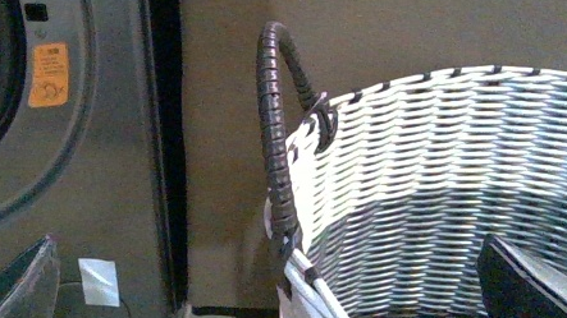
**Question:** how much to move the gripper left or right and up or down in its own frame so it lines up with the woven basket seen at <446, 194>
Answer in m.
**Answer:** right: 0.208, down: 0.218

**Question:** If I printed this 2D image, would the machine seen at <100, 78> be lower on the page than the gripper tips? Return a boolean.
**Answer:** False

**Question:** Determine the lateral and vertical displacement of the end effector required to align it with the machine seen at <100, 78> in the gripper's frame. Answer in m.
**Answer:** left: 0.111, down: 0.113

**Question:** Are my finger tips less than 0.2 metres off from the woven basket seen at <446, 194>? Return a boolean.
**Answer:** False

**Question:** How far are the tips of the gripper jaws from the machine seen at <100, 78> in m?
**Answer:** 0.375

